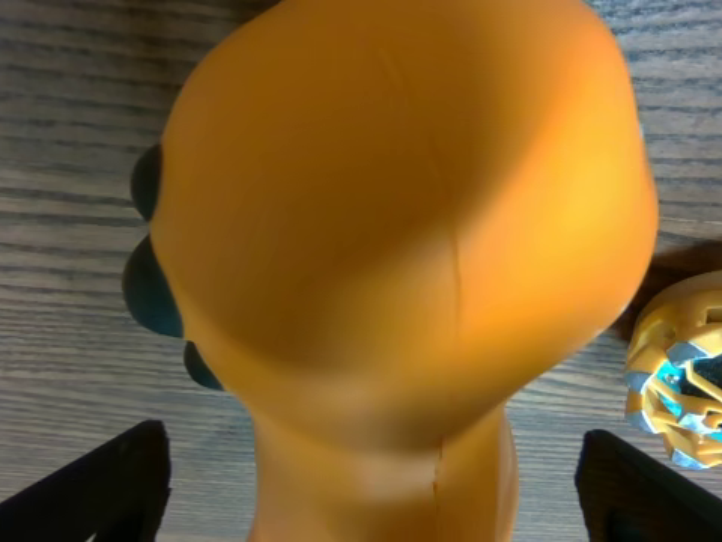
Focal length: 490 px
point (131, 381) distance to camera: 15 cm
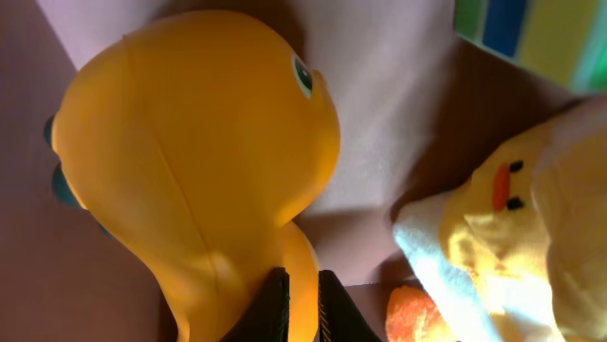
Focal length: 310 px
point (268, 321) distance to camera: 6 cm
